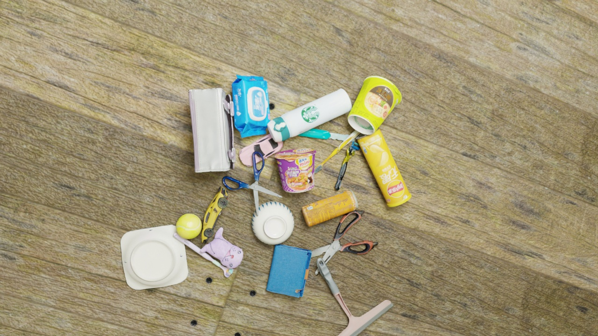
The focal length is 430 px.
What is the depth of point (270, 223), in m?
1.11
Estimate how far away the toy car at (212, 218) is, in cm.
111.4
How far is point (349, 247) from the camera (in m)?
1.19
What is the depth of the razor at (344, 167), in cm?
118.0
